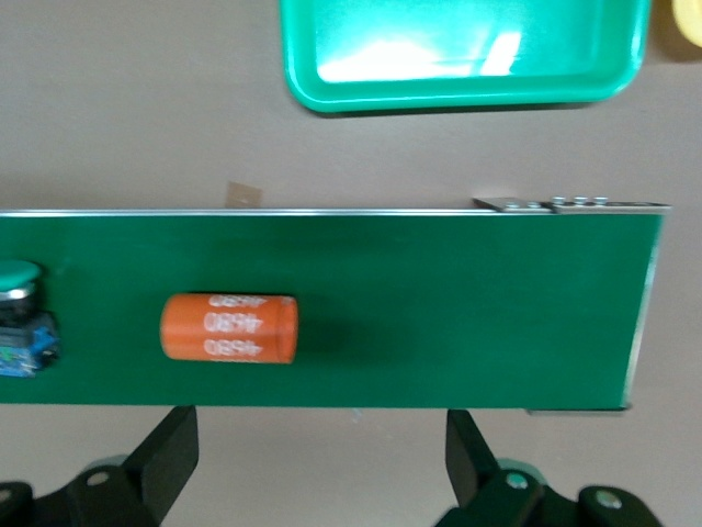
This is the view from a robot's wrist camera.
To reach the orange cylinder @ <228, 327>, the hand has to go left.
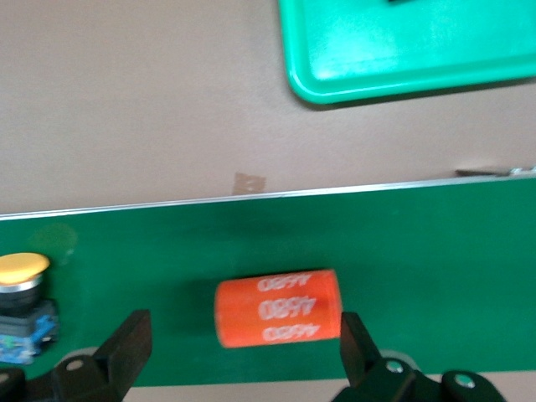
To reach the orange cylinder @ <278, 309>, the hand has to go right.
